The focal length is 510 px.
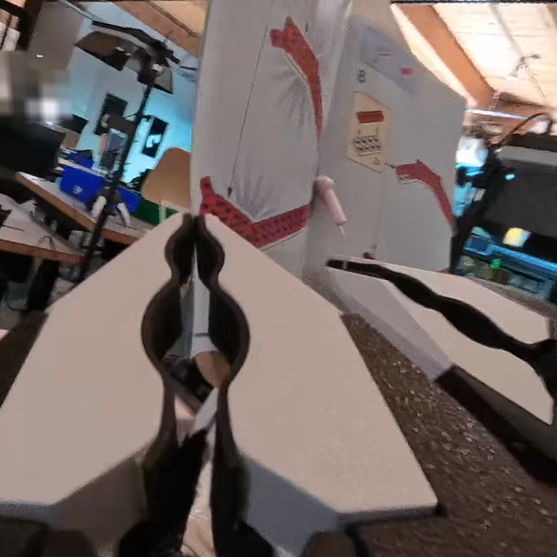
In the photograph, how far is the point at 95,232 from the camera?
1477 millimetres

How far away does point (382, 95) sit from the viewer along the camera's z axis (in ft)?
0.895

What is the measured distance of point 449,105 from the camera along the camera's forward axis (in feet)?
1.035

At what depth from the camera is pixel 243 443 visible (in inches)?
2.85

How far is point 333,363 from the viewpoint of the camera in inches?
3.47

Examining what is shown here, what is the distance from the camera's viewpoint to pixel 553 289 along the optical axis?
167.7 centimetres
